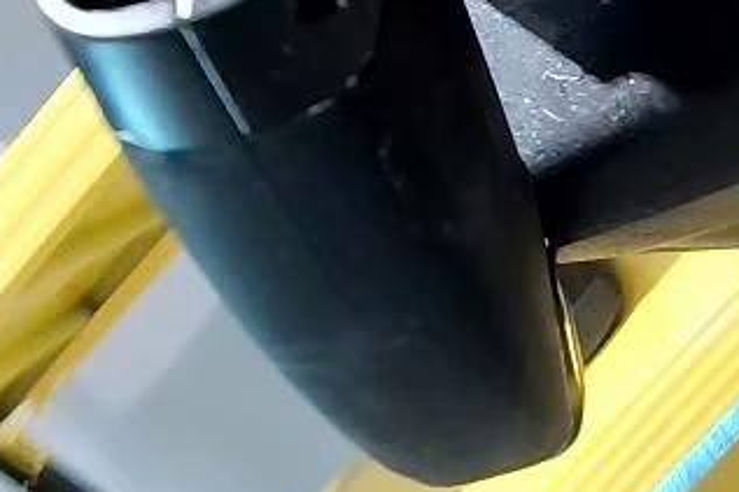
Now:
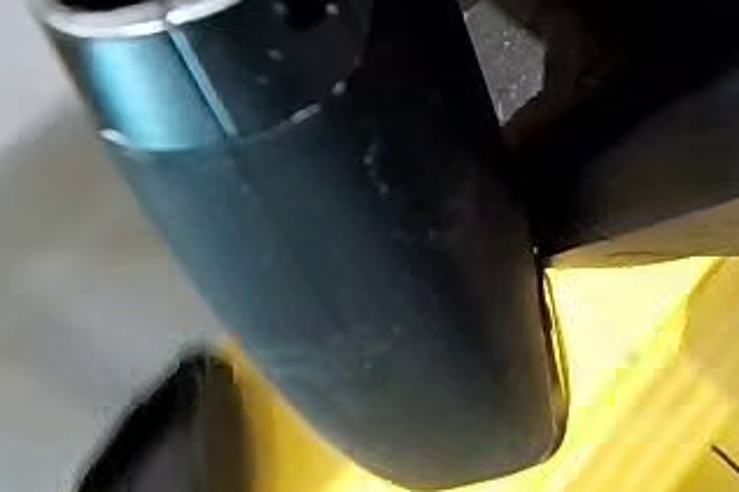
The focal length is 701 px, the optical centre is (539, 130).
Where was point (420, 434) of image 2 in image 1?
on the gripper
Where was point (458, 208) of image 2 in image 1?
on the gripper
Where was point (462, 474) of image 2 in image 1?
on the gripper
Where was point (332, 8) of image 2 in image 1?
on the gripper
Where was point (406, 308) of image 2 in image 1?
on the gripper
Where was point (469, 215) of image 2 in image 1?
on the gripper
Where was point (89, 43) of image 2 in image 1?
on the gripper
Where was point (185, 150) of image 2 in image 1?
on the gripper
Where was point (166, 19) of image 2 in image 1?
on the gripper
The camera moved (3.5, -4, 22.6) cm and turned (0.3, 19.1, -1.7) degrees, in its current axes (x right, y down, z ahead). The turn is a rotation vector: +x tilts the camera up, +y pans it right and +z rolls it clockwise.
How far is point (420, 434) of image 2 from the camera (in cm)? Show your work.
In image 1: it moves with the camera, so can't triangulate
Depth by eye ≈ 7.2 cm
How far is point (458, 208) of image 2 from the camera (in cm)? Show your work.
In image 1: it moves with the camera, so can't triangulate
Depth by eye ≈ 6.2 cm
